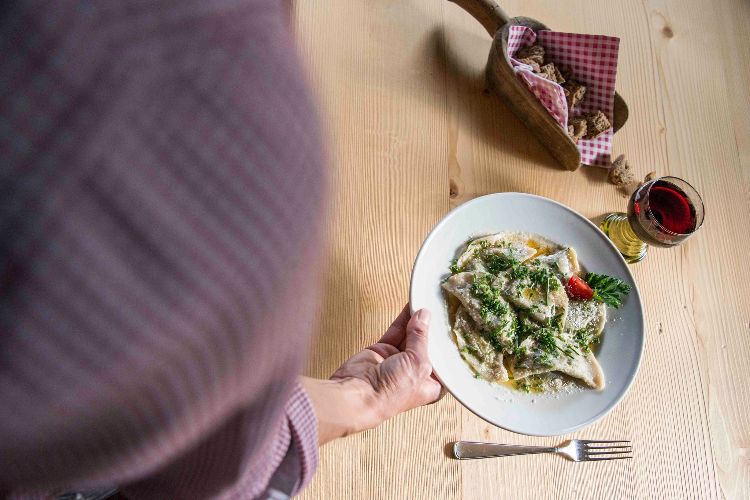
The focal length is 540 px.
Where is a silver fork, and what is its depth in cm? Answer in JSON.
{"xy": [564, 450], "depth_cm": 57.7}
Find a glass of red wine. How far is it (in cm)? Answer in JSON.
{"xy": [655, 217], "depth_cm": 61.8}
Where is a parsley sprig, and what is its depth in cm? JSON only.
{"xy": [607, 289], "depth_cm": 57.6}
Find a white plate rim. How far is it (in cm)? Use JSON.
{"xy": [634, 294], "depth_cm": 57.4}
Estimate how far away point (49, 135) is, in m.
0.170
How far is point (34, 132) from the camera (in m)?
0.169
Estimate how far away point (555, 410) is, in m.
0.536
